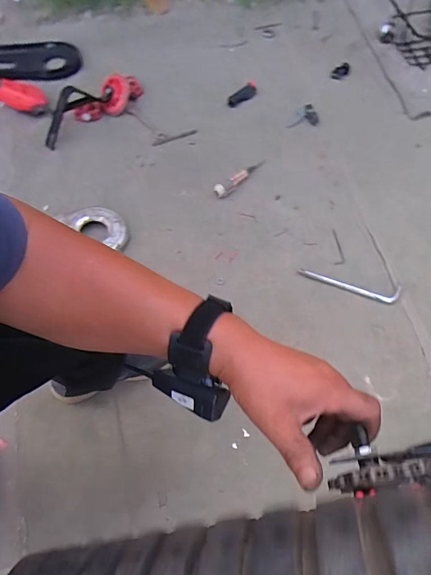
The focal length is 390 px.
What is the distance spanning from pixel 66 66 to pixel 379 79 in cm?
99.2

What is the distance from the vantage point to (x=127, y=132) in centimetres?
127.8

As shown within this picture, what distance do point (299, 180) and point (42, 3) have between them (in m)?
1.259

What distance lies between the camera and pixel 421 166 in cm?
112.1

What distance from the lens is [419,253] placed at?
97.6 cm

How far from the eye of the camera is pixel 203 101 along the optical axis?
1.319 meters

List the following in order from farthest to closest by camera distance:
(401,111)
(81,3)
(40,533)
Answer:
(81,3)
(401,111)
(40,533)

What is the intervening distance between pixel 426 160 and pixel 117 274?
1100 mm

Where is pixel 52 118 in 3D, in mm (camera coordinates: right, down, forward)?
(-441, -444, 1269)

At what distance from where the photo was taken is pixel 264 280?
3.146 feet

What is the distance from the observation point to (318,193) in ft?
3.583

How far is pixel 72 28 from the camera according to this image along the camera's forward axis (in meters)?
1.608

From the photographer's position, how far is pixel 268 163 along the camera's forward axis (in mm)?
1172

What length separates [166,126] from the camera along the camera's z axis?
4.150ft

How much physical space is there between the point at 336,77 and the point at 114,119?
2.249 feet

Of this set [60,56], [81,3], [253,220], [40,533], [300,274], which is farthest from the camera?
[81,3]

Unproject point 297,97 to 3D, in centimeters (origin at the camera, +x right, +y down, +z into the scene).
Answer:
(27.2, -57.3, 135.7)

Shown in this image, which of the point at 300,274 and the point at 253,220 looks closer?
the point at 300,274

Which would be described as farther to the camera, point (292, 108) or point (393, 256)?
point (292, 108)

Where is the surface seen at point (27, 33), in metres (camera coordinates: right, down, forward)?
(-0.638, -0.851, 1.663)

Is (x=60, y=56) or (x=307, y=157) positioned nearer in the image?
(x=307, y=157)

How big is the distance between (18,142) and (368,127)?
100.0 centimetres

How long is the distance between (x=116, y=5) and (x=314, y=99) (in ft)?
2.632
